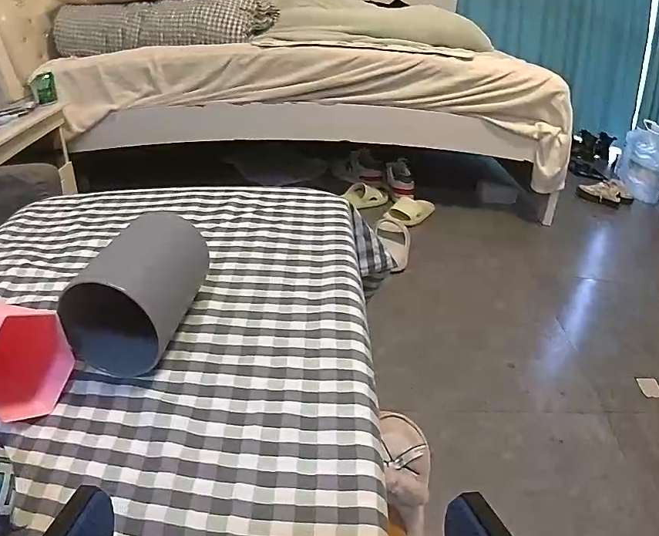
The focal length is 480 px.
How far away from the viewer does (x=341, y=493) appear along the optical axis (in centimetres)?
21.1

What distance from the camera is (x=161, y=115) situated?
5.024ft

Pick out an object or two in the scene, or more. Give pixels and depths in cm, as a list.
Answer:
- bed [304,77]: 152.1 cm

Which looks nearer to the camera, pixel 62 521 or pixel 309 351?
pixel 62 521

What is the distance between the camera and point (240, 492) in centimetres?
20.6

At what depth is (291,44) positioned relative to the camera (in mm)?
1576

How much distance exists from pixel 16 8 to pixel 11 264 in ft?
5.55

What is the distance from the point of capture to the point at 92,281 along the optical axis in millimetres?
238

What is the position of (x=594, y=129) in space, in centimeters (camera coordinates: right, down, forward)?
(199.5, -113.5, 310.3)

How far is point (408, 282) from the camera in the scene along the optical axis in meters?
1.34

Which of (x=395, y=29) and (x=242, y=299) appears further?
(x=395, y=29)

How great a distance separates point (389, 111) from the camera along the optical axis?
1.56 m

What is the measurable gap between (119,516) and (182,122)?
5.109ft

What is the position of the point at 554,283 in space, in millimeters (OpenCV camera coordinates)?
(724, 21, 1413)

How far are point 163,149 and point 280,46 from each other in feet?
2.49

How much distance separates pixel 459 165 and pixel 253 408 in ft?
6.56

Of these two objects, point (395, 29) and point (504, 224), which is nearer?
point (504, 224)

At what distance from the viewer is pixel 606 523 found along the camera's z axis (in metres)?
0.70
